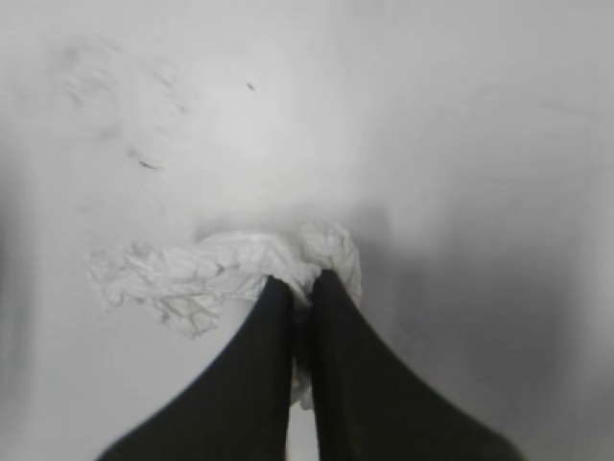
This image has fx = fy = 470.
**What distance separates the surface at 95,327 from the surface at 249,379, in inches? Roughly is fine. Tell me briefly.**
The surface at 95,327 and the surface at 249,379 sit about 5 in from each other.

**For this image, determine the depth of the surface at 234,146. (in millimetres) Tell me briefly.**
Relative to the camera, the surface at 234,146 sits at a depth of 164 mm.

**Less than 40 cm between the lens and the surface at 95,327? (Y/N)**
Y

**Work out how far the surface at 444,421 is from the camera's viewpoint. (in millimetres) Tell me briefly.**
From where the picture was taken, the surface at 444,421 is about 62 mm away.

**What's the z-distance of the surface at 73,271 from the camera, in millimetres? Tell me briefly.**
From the lens, the surface at 73,271 is about 179 mm away.

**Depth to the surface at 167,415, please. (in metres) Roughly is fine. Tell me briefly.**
The surface at 167,415 appears at a camera distance of 0.07 m.

